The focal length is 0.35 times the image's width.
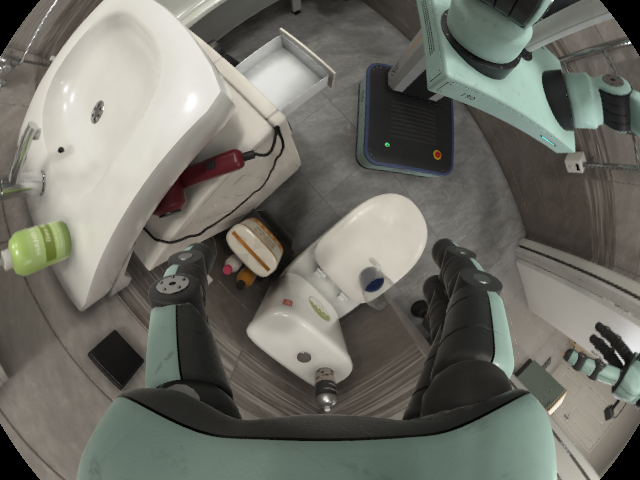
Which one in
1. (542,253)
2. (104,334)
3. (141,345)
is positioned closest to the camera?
(104,334)

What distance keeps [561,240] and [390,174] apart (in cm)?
142.6

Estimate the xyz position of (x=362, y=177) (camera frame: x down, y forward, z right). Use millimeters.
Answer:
(-350, 1197, 238)

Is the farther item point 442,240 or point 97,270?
point 97,270

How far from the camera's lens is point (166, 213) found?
0.328m

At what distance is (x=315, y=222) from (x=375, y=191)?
1.264 feet

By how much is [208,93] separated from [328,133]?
1.041 meters

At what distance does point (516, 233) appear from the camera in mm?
1321

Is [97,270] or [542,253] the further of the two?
[542,253]

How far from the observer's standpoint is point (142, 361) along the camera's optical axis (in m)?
0.300

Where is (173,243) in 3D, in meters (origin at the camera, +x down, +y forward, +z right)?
(0.007, 0.402, -0.311)

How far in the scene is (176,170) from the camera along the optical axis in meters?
0.254

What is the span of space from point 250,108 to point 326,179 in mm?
863

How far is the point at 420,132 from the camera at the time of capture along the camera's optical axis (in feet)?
2.958

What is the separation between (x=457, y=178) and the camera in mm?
1212

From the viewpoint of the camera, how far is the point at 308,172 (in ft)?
3.874

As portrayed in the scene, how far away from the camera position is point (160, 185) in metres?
0.246

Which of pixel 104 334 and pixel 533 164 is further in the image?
pixel 533 164

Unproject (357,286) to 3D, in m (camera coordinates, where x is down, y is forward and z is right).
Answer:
(0.192, 0.896, 0.155)

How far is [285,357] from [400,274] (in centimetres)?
57.2

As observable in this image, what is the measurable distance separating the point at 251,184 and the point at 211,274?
0.394 meters

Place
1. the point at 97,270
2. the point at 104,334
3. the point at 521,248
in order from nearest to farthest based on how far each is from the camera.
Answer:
1. the point at 97,270
2. the point at 104,334
3. the point at 521,248

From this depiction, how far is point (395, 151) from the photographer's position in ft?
3.028
